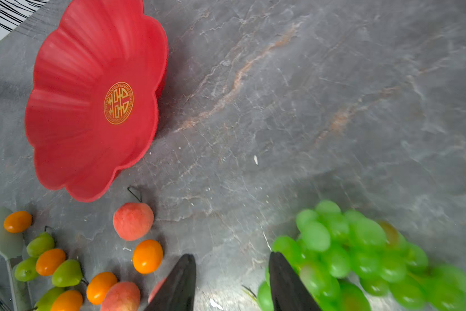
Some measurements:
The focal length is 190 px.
If each half of the frame held a separate inventory, which half's inventory, right or left, would contain the red scalloped fruit bowl @ (91,114)?
(A) left
(B) right
A
Camera's-eye view: which sideways move, right or left, would risk hitting the gold emblem?
(A) right
(B) left
B
